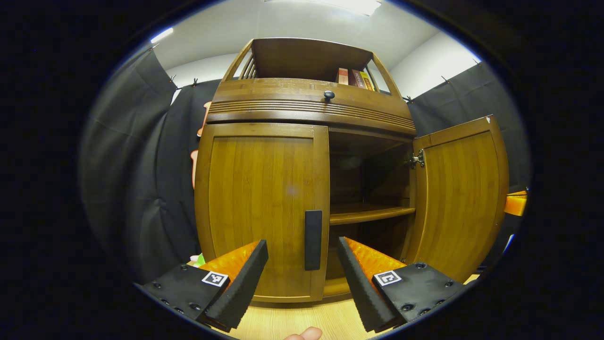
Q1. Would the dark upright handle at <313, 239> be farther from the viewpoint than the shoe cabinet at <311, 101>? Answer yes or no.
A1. no

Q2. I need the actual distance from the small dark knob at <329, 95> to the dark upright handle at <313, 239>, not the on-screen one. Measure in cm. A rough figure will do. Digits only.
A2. 34

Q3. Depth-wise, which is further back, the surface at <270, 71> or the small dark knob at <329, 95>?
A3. surface at <270, 71>

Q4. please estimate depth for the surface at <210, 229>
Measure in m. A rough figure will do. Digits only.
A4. 0.24

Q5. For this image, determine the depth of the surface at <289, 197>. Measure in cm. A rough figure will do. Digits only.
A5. 27

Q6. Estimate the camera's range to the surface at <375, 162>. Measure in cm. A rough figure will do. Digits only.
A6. 55

